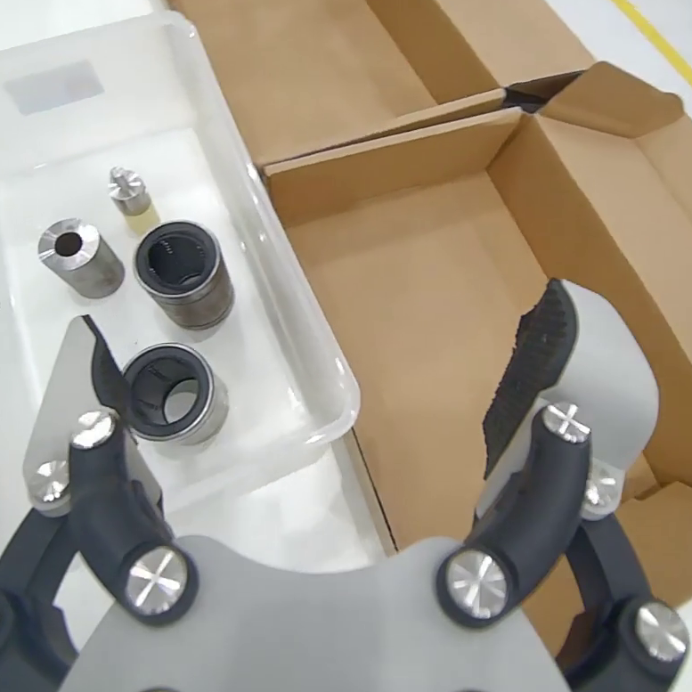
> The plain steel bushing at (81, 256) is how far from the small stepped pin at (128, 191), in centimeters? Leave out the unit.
5.4
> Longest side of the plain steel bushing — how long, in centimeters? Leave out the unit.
5.8
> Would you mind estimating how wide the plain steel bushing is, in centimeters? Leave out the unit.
3.6
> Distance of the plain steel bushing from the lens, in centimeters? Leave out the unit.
26.4
